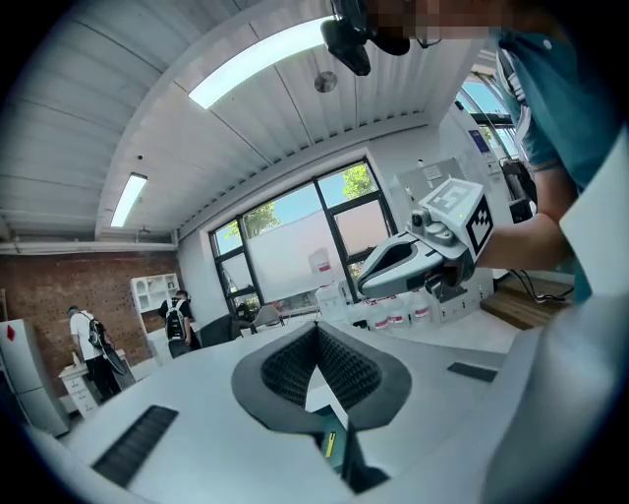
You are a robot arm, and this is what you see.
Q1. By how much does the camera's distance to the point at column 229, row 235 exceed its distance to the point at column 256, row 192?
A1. ~63cm

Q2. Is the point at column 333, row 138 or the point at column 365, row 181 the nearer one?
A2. the point at column 333, row 138

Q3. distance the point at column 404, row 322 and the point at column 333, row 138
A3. ~290cm

